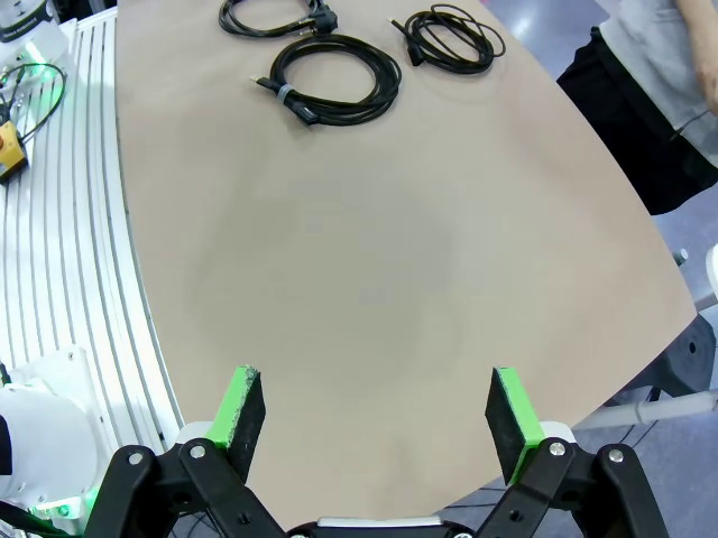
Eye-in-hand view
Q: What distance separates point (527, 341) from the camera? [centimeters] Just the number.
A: 36.8
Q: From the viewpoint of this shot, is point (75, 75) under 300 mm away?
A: No
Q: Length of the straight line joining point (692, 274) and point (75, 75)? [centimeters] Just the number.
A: 237.5
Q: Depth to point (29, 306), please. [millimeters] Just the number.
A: 451
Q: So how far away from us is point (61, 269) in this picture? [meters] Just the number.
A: 0.477
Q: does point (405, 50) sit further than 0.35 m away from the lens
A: Yes
